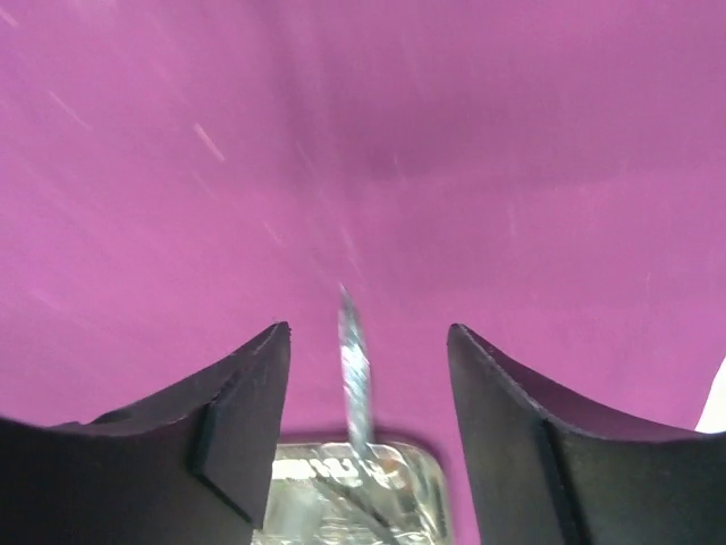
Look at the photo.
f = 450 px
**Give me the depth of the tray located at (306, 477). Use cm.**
31.6 cm

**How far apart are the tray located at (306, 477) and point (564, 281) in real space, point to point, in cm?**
22.3 cm

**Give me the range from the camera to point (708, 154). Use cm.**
17.1 cm

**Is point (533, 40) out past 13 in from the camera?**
Nope

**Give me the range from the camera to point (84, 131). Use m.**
0.183 m

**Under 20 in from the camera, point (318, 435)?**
Yep

